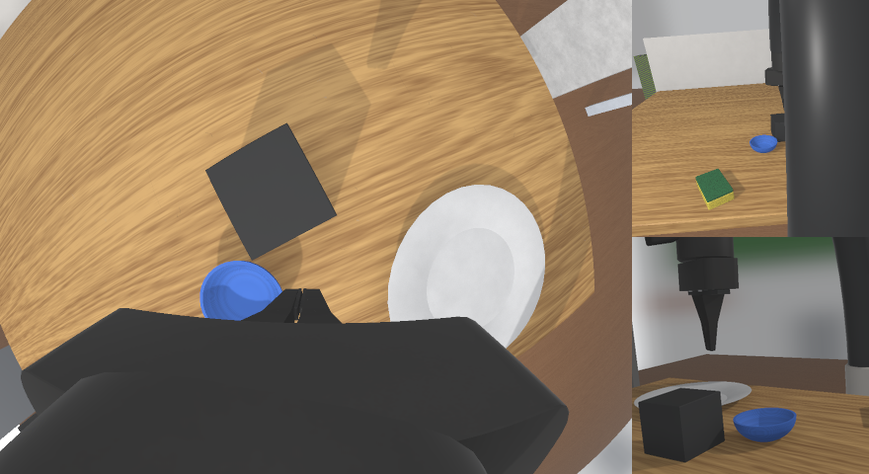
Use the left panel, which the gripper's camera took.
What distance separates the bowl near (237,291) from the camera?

~0.253 m.

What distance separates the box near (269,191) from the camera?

~0.181 m.

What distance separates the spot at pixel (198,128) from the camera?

~0.239 m.

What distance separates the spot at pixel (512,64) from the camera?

~0.225 m.

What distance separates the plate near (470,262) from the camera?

~0.248 m.

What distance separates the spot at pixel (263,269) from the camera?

~0.226 m.

